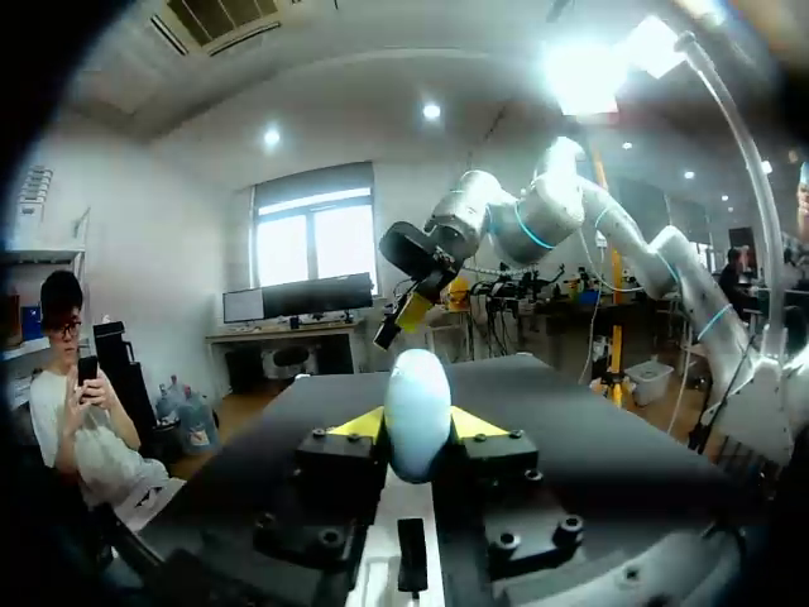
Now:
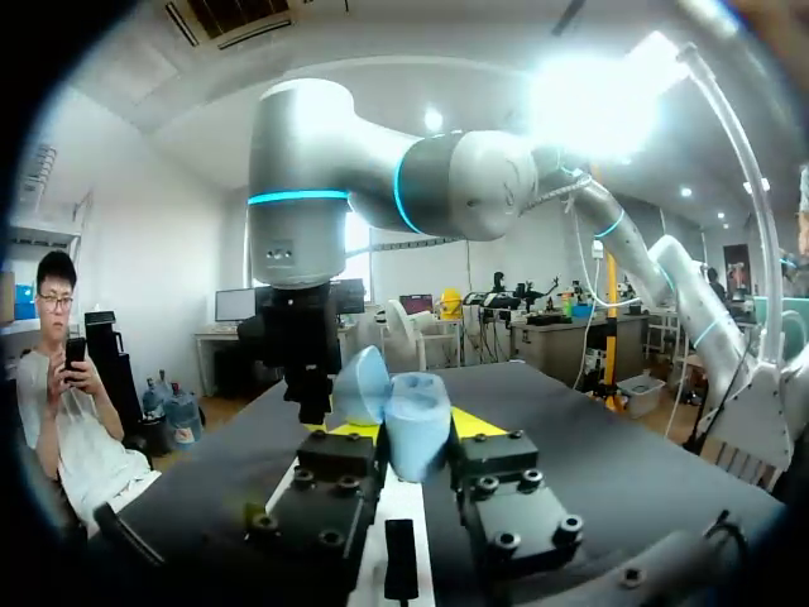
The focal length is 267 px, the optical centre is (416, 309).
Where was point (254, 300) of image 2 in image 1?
[262, 300]
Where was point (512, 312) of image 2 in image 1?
[519, 301]
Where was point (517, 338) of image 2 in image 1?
[525, 326]
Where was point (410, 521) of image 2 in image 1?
[420, 520]
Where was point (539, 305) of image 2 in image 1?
[546, 293]
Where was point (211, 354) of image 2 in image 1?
[222, 356]
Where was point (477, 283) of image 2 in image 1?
[483, 273]
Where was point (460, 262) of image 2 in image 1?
hidden
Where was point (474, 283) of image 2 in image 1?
[480, 273]
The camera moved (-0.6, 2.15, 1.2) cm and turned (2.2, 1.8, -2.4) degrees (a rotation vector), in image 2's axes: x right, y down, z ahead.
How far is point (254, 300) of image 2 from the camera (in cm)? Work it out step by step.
Same point in image 1: (262, 300)
Lens distortion: too large to triangulate
Estimated depth ≈ 234.9 cm
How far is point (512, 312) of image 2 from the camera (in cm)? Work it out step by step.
Same point in image 1: (519, 301)
Lens distortion: small
With the camera's turn undone = (519, 301) rotated by (-2.2, -1.8, 2.4) degrees = (509, 315)
Parallax in x = 509 − 512 = -3 px, too small to triangulate
Estimated depth ≈ 184.5 cm
